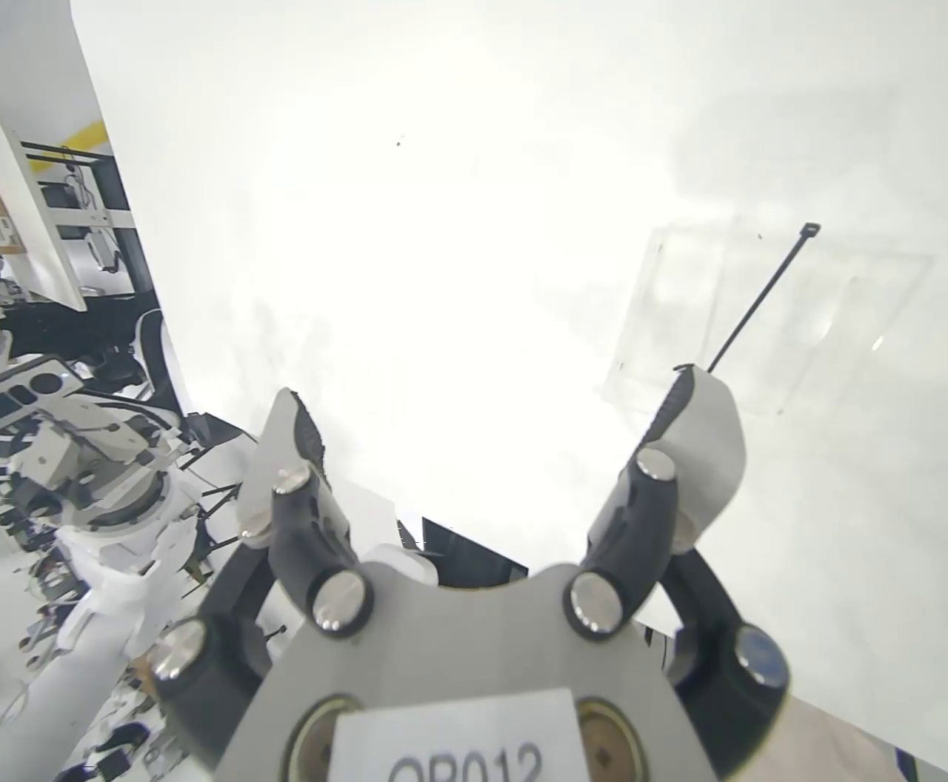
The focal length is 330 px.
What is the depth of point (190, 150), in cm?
36.2
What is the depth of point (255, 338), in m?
0.435
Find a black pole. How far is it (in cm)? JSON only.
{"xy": [811, 229], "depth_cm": 15.3}
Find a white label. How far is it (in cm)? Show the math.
Location: (524, 737)
Opposite edges: (334, 735), (579, 735)
Size in pixels = 579 - 334 = 245 px
Physical size ~ 3.3 cm
Depth = focal length * physical size / size in pixels = 330 * 3.3 / 245 = 4.4 cm
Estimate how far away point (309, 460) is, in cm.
9.1
